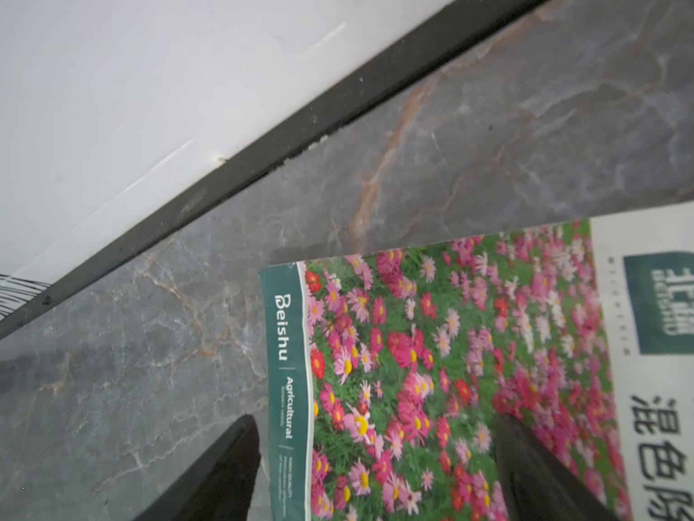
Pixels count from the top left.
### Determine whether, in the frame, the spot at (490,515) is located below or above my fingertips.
below

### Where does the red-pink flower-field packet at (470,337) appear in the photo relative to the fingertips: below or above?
above

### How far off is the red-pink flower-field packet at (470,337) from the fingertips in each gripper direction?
right: 3.1 cm, up: 1.8 cm, forward: 1.9 cm

